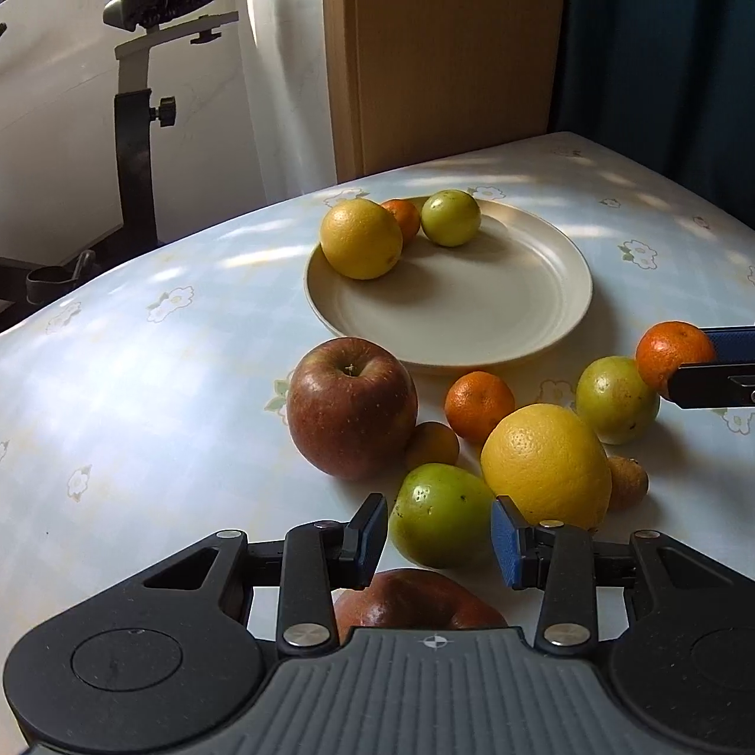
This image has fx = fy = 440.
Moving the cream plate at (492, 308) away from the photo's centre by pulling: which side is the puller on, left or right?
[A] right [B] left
[A] right

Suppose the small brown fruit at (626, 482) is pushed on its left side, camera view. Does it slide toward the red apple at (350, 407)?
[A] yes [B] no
[B] no

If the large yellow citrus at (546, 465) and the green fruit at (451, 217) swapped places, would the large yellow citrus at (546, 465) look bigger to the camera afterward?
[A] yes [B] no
[B] no

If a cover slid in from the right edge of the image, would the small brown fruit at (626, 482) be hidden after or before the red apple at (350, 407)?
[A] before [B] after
[A] before

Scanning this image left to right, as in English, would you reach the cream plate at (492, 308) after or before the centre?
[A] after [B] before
[A] after

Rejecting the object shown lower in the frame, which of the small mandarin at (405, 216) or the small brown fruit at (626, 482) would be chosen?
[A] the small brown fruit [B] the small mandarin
[B] the small mandarin

